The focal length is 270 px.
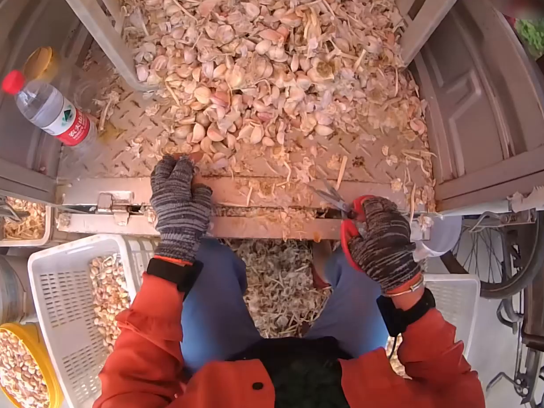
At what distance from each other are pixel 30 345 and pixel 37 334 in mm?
46

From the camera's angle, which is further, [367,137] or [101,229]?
[367,137]

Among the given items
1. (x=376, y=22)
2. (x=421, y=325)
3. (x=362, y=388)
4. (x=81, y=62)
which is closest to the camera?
(x=362, y=388)

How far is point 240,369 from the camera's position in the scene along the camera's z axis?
0.885 ft

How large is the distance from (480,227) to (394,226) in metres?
0.190

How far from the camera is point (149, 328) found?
10.55 inches

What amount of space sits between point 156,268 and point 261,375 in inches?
7.42

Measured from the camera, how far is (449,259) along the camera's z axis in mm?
906

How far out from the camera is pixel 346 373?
0.266m

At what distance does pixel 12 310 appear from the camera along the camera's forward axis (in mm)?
535

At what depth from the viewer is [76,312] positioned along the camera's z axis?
2.167ft

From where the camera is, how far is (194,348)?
39.3cm

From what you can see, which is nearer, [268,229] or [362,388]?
[362,388]

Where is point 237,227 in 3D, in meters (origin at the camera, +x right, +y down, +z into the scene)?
(-0.054, 0.037, 0.428)

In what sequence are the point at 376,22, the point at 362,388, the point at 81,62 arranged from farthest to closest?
the point at 81,62, the point at 376,22, the point at 362,388

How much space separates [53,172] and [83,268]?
0.522 meters

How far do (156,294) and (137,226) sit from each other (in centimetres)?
17.0

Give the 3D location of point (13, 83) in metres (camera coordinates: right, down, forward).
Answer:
(-0.319, -0.166, 0.199)

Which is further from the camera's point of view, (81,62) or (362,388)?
(81,62)

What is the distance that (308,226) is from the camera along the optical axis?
436 millimetres

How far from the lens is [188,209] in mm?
331

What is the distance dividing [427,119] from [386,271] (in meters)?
0.337

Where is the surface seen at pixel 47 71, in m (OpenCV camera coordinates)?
(-0.326, -0.212, 0.266)
